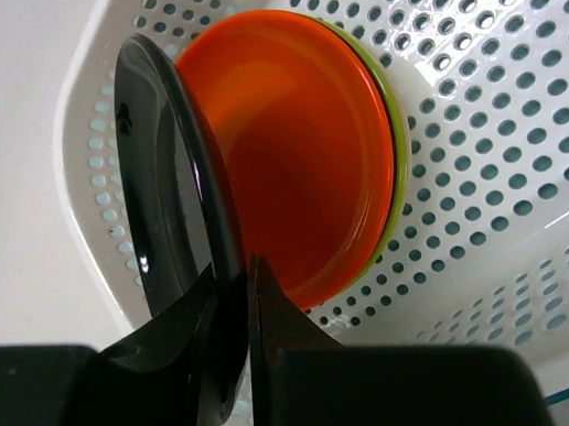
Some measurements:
Could you estimate how far the orange plate at column 303, row 146 is from the fingertips of the gripper?
3.5 inches
fingertips to the lime green plate at column 397, row 153, forward component along the tool axis only?
2.2 inches
How far in front of the end effector tip, along its axis, is the black plate at column 160, row 181?
2.4 inches
Hey, is the hand aimed at the black plate at column 160, row 181 to within about 0.86 inches?
no
What's the sideways correction so the jaws line up with the lime green plate at column 397, row 153?
2.6 inches to the right
